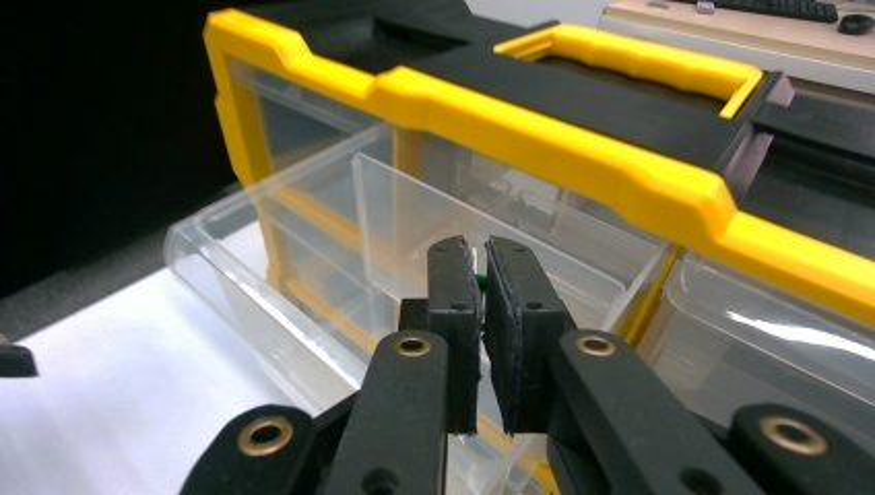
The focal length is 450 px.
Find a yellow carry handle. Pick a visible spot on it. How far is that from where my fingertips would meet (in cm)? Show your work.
Where the fingertips would meet: at (472, 273), depth: about 11.2 cm
Yellow carry handle: at (630, 56), depth: about 23.6 cm
Forward = object depth - fingertip depth = 23.6 - 11.2 = 12.4 cm
Right of the fingertips: about 9.4 cm
Down from the fingertips: about -10.7 cm
Straight-line distance = sqrt(forward^2 + right^2 + down^2) = sqrt(12.4^2 + 9.4^2 + (-10.7)^2) = 18.9 cm
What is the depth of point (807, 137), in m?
0.16
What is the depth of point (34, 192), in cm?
114.0
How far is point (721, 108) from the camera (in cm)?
21.1
